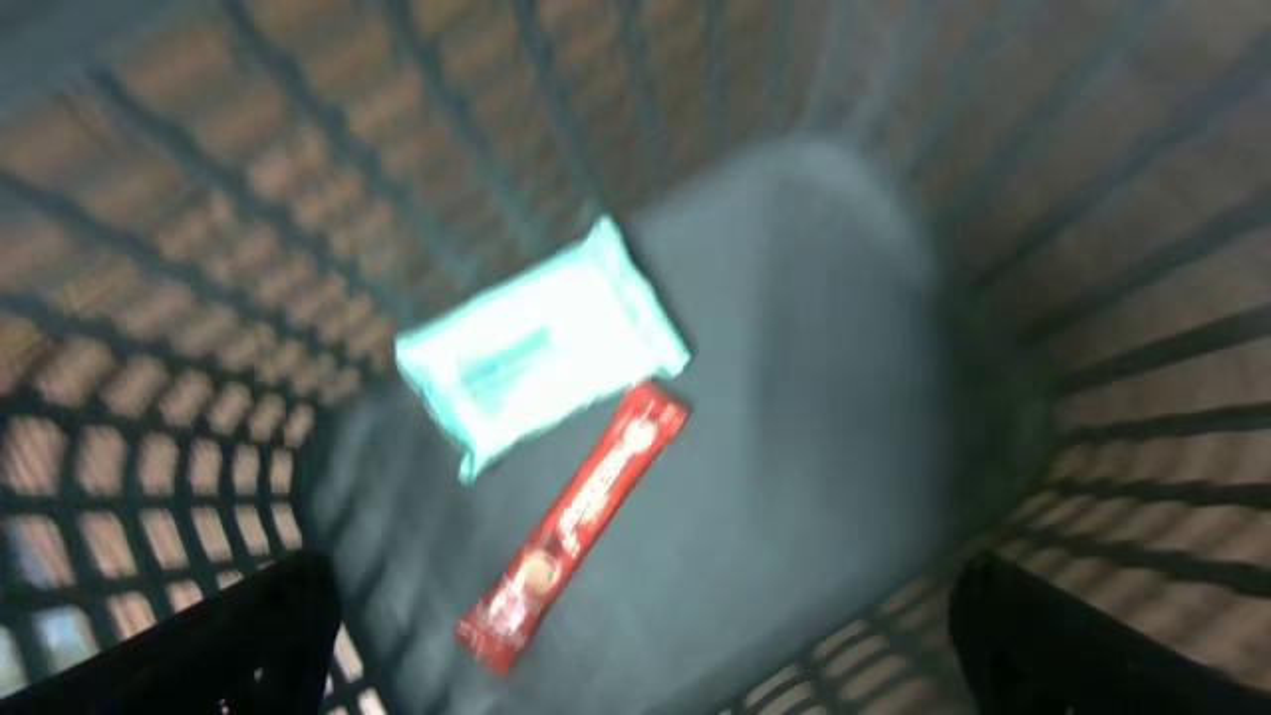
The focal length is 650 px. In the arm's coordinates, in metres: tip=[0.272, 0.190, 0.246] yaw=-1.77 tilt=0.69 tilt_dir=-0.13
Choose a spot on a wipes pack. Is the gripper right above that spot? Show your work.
Wipes pack: pixel (563, 334)
Going straight down, the gripper lands at: (663, 532)
Gap right in the picture ≈ -0.049 m
Gap up in the picture ≈ 0.096 m
Picture right, in the arm's axes = (cos(yaw), sin(yaw)) = (cos(-1.77), sin(-1.77)) = (-0.198, -0.980)
Picture up, in the arm's axes = (-sin(yaw), cos(yaw)) = (0.980, -0.198)
Move = gap right · picture right + gap up · picture up = -0.049 · (-0.198, -0.980) + 0.096 · (0.980, -0.198) = (0.104, 0.029) m
New position = tip + move = (0.272, 0.190) + (0.104, 0.029) = (0.376, 0.219) m
Distance to move = √(0.104² + 0.029²) = 0.108 m
Lined up (within 0.02 m)? 0.108 ≥ 0.02, so no
